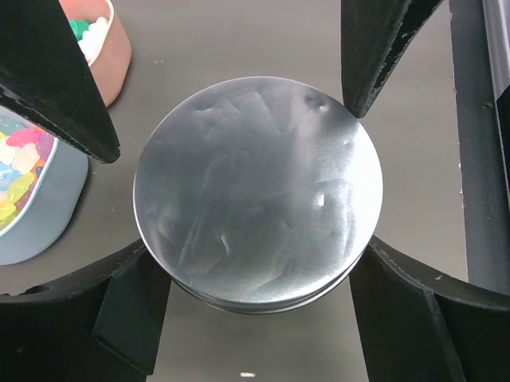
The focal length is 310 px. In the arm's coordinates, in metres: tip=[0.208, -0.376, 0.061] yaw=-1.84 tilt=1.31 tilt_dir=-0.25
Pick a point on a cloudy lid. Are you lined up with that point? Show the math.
Cloudy lid: pixel (258, 191)
Where the gripper would land, going straight down: (261, 231)
Offset right in the picture ≈ 0.004 m
Offset up in the picture ≈ -0.003 m
Picture right, in the arm's axes = (cos(yaw), sin(yaw)) = (cos(-1.84), sin(-1.84)) = (-0.266, -0.964)
Picture up, in the arm's axes = (-sin(yaw), cos(yaw)) = (0.964, -0.266)
Move = offset right × picture right + offset up × picture up = 0.004 × (-0.266, -0.964) + (-0.003) × (0.964, -0.266) = (-0.004, -0.003) m
New position = tip + move = (0.208, -0.376) + (-0.004, -0.003) = (0.204, -0.379) m
Distance to move = √((-0.004)² + (-0.003)²) = 0.005 m
Lined up (within 0.02 m)? 0.005 < 0.02, so yes
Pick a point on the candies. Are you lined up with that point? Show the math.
Candies: pixel (16, 171)
Where the gripper would land, going straight down: (261, 231)
Offset right in the picture ≈ -0.170 m
Offset up in the picture ≈ 0.056 m
Picture right, in the arm's axes = (cos(yaw), sin(yaw)) = (cos(-1.84), sin(-1.84)) = (-0.266, -0.964)
Picture up, in the arm's axes = (-sin(yaw), cos(yaw)) = (0.964, -0.266)
Move = offset right × picture right + offset up × picture up = -0.170 × (-0.266, -0.964) + 0.056 × (0.964, -0.266) = (0.099, 0.149) m
New position = tip + move = (0.208, -0.376) + (0.099, 0.149) = (0.307, -0.227) m
Distance to move = √(0.099² + 0.149²) = 0.179 m
Lined up (within 0.02 m)? 0.179 ≥ 0.02, so no
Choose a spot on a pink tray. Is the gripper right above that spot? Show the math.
Pink tray: pixel (103, 48)
Where the gripper would land, going straight down: (261, 231)
Offset right in the picture ≈ -0.112 m
Offset up in the picture ≈ 0.139 m
Picture right, in the arm's axes = (cos(yaw), sin(yaw)) = (cos(-1.84), sin(-1.84)) = (-0.266, -0.964)
Picture up, in the arm's axes = (-sin(yaw), cos(yaw)) = (0.964, -0.266)
Move = offset right × picture right + offset up × picture up = -0.112 × (-0.266, -0.964) + 0.139 × (0.964, -0.266) = (0.164, 0.071) m
New position = tip + move = (0.208, -0.376) + (0.164, 0.071) = (0.372, -0.305) m
Distance to move = √(0.164² + 0.071²) = 0.179 m
Lined up (within 0.02 m)? 0.179 ≥ 0.02, so no
